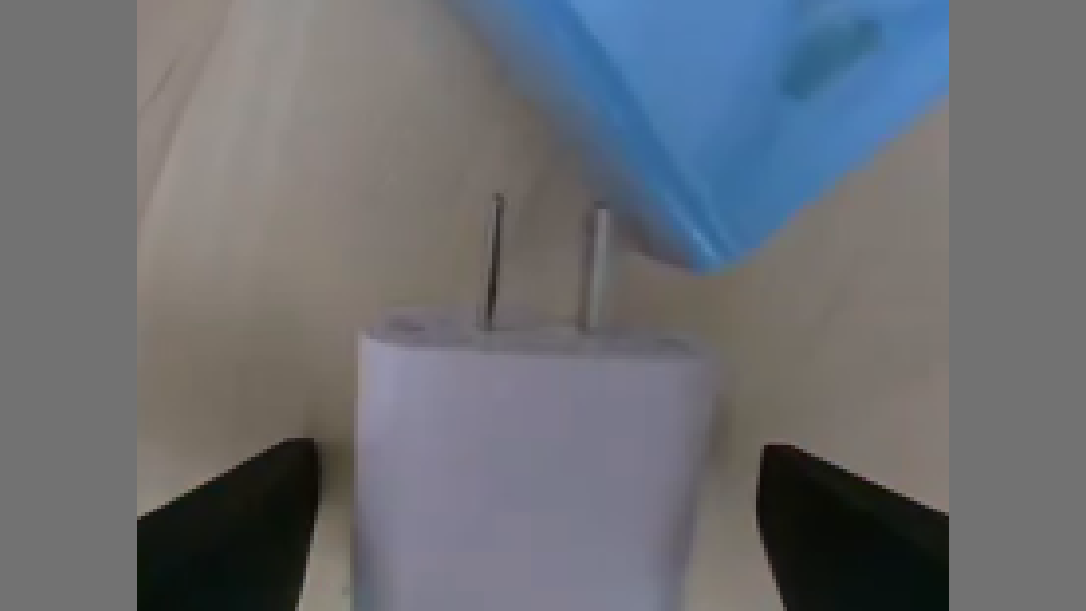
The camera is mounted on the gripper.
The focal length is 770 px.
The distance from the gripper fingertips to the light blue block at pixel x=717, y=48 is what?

approx. 6.0 centimeters

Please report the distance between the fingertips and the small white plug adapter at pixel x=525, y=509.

approx. 1.9 centimeters

